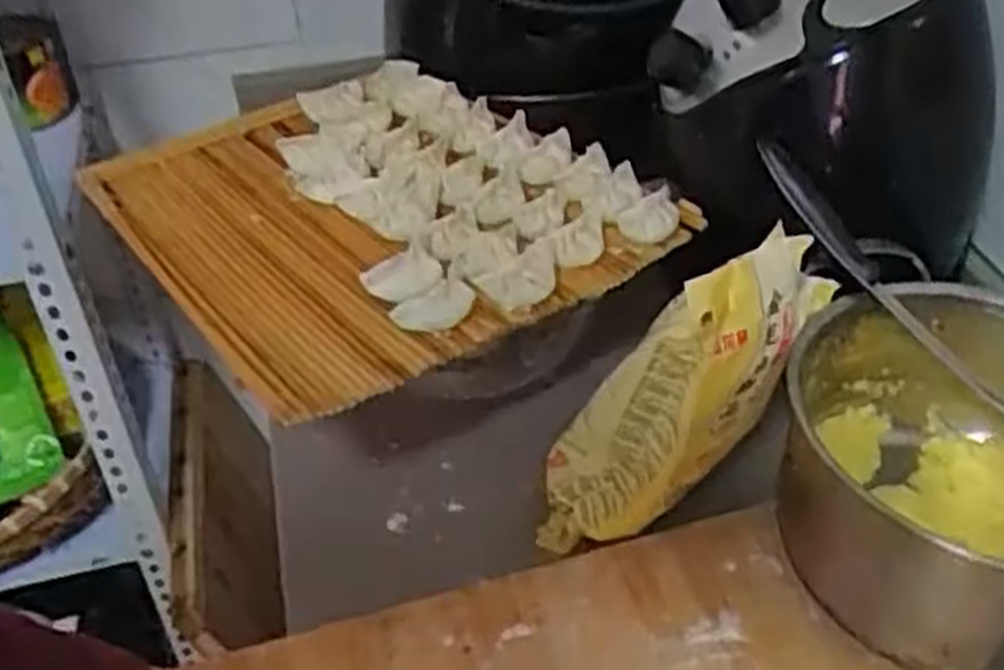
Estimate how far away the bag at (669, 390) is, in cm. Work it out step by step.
Opposite edges: (811, 238), (550, 551)
Physical size ≈ 26.1 cm
Apparent size = √((811 - 550)² + (551 - 238)²) = 408 px
Focal length ≈ 1070 px
Depth = focal length × physical size / apparent size = 1070 × 26.1 / 408 = 68.4 cm
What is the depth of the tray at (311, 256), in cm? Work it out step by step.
Opposite edges: (223, 365), (696, 206)
Physical size ≈ 37.0 cm
Apparent size = √((696 - 223)² + (365 - 206)²) = 499 px
Depth = focal length × physical size / apparent size = 1070 × 37.0 / 499 = 79.3 cm
